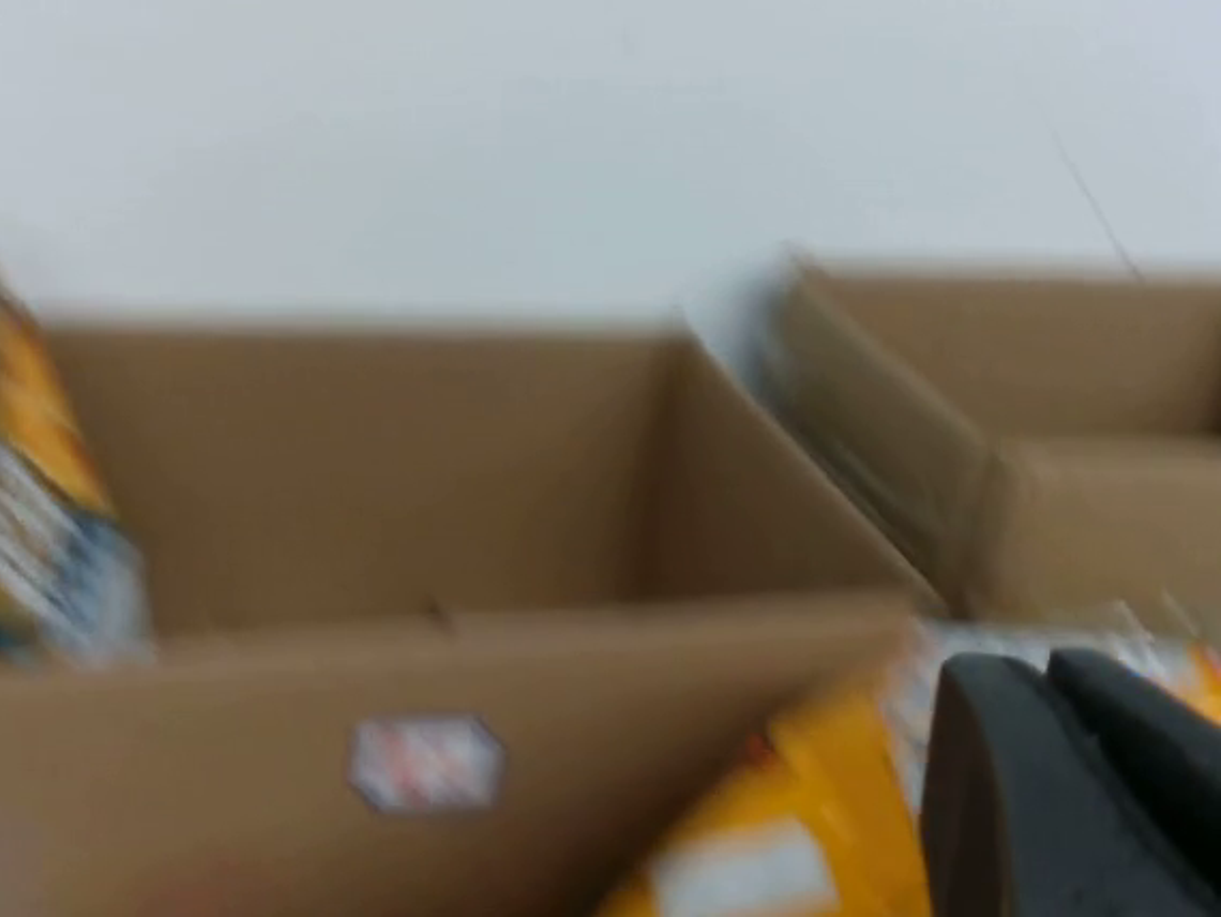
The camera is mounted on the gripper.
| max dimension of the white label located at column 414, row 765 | 42 mm |
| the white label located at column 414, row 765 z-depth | 353 mm |
